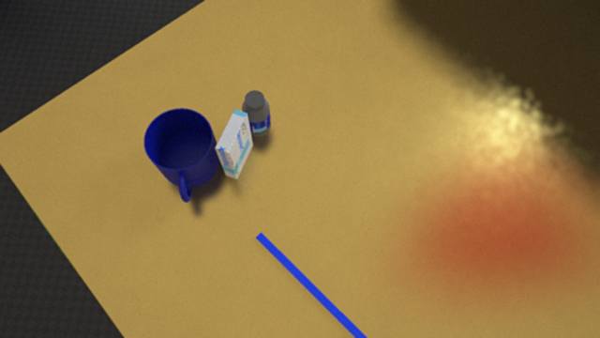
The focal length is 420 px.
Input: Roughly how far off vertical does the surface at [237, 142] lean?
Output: 2°
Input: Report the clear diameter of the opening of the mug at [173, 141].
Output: 9.6 cm
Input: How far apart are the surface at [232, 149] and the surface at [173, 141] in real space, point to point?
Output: 15.6 cm
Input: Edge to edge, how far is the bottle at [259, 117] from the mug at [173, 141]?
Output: 5.4 cm
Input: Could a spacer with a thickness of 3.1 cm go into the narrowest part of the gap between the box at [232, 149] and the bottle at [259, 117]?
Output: no
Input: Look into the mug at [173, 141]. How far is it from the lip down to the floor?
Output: 7.6 cm
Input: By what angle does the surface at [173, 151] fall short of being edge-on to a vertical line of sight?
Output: 90°
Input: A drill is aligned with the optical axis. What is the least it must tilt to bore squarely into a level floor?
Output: 21°
